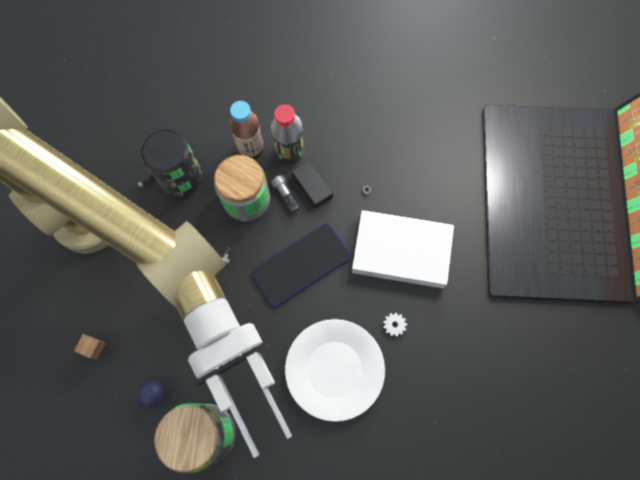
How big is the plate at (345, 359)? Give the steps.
Real size ≈ 15.2 cm
Edges: (300, 405), (370, 335)
Size in the image = √((370 - 300)² + (405 - 335)²) = 99 px
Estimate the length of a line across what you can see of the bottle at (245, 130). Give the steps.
Real size ≈ 4.3 cm
Edges: (233, 134), (258, 126)
Size in the image = √((258 - 233)² + (134 - 126)²) = 26 px
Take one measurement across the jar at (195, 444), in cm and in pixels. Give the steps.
Real size ≈ 8.4 cm
Edges: (195, 403), (195, 471)
Size in the image = 471 - 403 = 68 px
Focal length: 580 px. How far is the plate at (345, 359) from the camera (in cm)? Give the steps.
Distance from the camera = focal length · real size / size in the image = 580 · 15.2 / 99 = 89.1 cm
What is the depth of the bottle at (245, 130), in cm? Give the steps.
Distance from the camera = focal length · real size / size in the image = 580 · 4.3 / 26 = 95.9 cm
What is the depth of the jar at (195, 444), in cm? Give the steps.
Distance from the camera = focal length · real size / size in the image = 580 · 8.4 / 68 = 71.6 cm
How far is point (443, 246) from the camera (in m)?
0.945
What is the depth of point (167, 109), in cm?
105.1
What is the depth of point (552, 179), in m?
0.995
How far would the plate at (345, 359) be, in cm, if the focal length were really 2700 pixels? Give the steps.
Distance from the camera = focal length · real size / size in the image = 2700 · 15.2 / 99 = 414.5 cm
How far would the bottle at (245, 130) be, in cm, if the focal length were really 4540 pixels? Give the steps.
Distance from the camera = focal length · real size / size in the image = 4540 · 4.3 / 26 = 750.8 cm
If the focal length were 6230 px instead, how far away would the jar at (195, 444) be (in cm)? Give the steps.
Distance from the camera = focal length · real size / size in the image = 6230 · 8.4 / 68 = 769.6 cm
